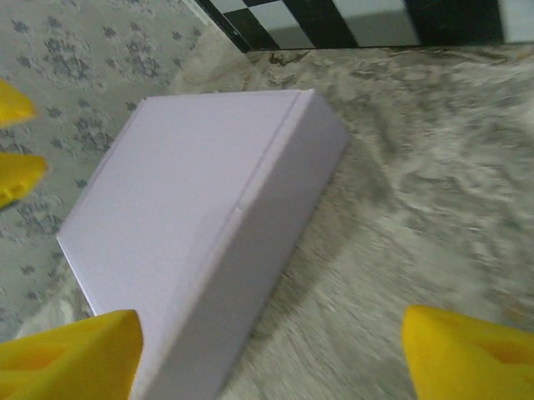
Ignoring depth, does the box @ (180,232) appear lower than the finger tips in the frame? No
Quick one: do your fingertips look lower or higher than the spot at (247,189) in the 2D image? Lower
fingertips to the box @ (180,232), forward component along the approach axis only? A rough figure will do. 6 cm
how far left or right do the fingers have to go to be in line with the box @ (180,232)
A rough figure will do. Left by 4 cm
